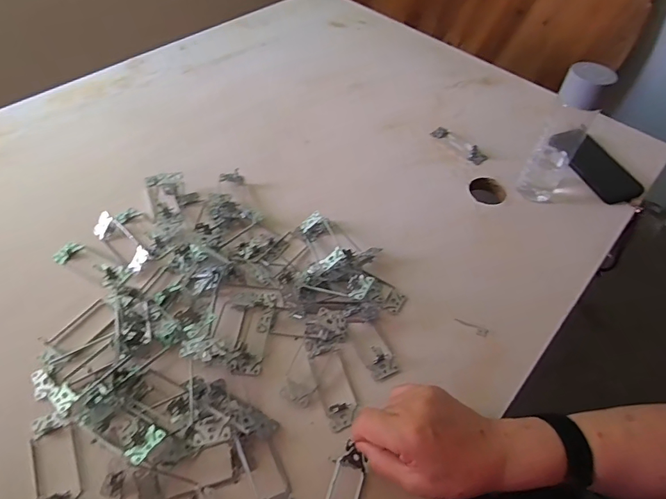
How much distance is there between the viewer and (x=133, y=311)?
20.17 inches

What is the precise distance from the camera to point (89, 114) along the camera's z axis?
29.10 inches

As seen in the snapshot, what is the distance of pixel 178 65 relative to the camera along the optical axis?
31.98 inches

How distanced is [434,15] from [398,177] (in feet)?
3.517

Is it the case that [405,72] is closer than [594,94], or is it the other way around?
[594,94]

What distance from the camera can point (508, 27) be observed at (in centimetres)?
135.6

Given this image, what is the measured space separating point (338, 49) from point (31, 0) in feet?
3.645

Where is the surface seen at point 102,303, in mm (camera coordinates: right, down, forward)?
(-276, 65, 531)

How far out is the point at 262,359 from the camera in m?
0.486

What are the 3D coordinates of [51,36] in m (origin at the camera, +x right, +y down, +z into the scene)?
(-0.897, -0.682, 1.426)

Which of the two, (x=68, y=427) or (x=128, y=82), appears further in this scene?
(x=128, y=82)

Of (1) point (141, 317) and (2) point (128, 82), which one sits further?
(2) point (128, 82)

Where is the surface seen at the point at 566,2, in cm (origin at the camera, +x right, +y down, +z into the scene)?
(69.7, -73.7, 121.8)

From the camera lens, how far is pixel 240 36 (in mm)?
892

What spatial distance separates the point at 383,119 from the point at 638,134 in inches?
17.55

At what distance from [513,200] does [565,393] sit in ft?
2.274

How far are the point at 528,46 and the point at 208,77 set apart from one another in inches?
42.75

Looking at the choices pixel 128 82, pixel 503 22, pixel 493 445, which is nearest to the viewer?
pixel 493 445

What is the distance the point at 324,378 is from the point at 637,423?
0.297 metres

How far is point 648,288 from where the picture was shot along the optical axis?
4.479ft

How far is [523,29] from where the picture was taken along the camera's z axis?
1.328 meters

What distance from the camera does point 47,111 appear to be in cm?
74.6

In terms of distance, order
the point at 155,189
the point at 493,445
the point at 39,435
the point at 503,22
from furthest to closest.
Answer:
1. the point at 503,22
2. the point at 155,189
3. the point at 39,435
4. the point at 493,445
